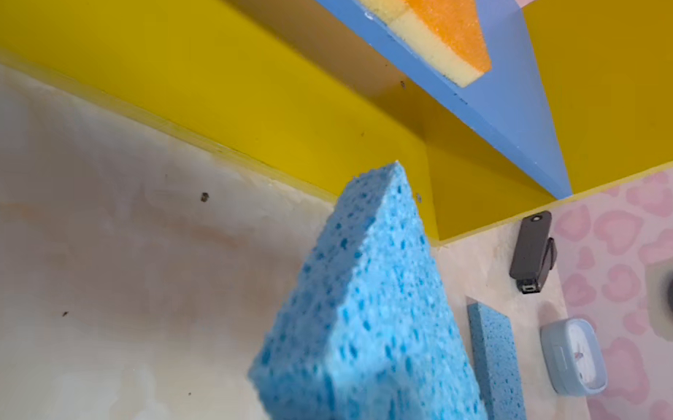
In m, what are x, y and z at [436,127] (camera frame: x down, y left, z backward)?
(-0.084, -0.108, -0.520)

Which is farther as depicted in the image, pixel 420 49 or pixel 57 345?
pixel 420 49

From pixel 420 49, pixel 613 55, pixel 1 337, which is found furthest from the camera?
pixel 613 55

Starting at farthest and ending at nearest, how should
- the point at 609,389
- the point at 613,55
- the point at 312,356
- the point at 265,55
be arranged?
the point at 609,389, the point at 613,55, the point at 265,55, the point at 312,356

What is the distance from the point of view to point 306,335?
0.089 m

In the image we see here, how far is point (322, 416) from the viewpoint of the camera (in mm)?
85

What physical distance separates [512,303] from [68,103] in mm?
528

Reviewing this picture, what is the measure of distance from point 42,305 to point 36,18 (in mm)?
130

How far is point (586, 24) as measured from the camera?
0.435m

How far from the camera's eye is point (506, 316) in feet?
1.806

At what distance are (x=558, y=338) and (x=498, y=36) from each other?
409mm

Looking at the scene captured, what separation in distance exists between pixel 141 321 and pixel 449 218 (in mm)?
322

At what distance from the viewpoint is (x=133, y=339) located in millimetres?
247

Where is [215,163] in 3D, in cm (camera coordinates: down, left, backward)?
(-2.8, 7.6, -31.7)

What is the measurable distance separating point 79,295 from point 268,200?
0.136m

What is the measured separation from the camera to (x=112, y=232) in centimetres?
25.4

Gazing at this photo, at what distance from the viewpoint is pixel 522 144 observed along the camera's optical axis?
1.127 ft

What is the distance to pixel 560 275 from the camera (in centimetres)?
84.3

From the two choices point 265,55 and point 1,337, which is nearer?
point 1,337

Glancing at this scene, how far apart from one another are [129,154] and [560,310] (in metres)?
0.681

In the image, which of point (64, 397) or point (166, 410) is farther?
point (166, 410)

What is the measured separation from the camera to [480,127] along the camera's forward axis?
1.007ft

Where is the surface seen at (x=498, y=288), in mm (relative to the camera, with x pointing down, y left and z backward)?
(89, -200, -594)
